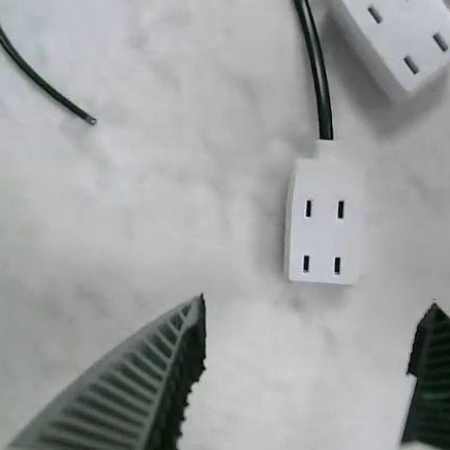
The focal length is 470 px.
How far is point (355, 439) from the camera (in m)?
0.200
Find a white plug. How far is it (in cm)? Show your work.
Position in the image: (326, 193)
Endpoints: (321, 282), (327, 160)
Size in pixels = √((327 - 321)² + (282 - 160)²) = 122 px
True size ≈ 4.7 cm
Distance from the camera = focal length × true size / size in pixels = 470 × 4.7 / 122 = 18.1 cm
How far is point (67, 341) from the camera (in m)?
0.206
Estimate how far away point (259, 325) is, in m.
0.193
